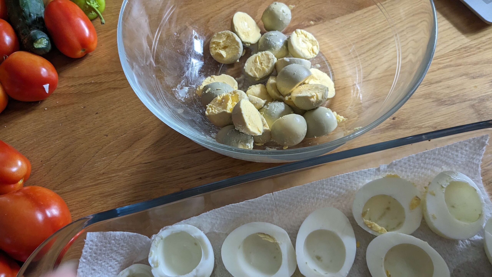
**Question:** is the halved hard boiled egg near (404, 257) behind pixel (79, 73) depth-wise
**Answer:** No.

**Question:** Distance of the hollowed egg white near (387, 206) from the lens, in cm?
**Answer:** 24.3 centimetres.

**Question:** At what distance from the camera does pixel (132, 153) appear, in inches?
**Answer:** 11.4 inches.

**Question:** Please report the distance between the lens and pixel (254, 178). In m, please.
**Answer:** 0.232 metres.

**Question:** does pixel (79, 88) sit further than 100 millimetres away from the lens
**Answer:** Yes.

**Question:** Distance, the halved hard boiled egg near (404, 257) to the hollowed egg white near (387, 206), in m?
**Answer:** 0.035 metres.

